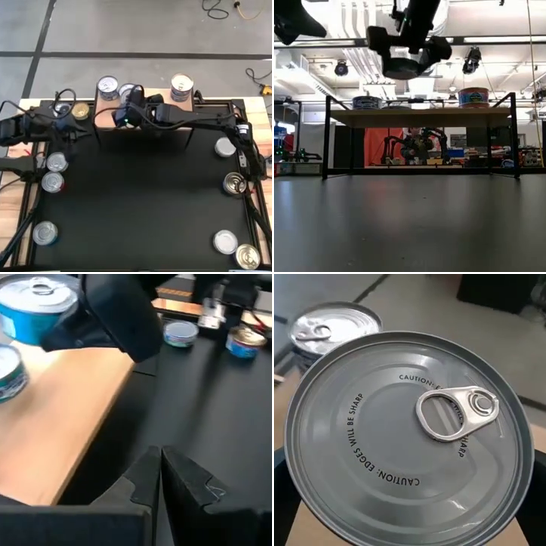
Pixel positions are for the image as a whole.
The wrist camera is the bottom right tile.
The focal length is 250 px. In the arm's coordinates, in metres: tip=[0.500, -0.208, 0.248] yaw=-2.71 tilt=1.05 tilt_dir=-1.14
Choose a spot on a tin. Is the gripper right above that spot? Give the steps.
Tin: at (406, 437)
Where the gripper would land: (407, 451)
Error right in the picture ~ -0.003 m
Error up in the picture ~ -0.009 m, ignoring height (the point only appears above the landing spot because of the viewpoint)
Picture right, in the arm's axes = (cos(yaw), sin(yaw)) = (cos(-2.71), sin(-2.71)) = (-0.908, -0.418)
Picture up, in the arm's axes = (-sin(yaw), cos(yaw)) = (0.418, -0.908)
Move = error right * picture right + error up * picture up = -0.003 * (-0.908, -0.418) + (-0.009) * (0.418, -0.908) = (-0.001, 0.009) m
Goal = tip + move = (0.500, -0.208) + (-0.001, 0.009) = (0.499, -0.199) m
Distance to move = sqrt((-0.001)**2 + 0.009**2) = 0.009 m
Lined up (within 0.02 m)? 0.009 < 0.02, so yes
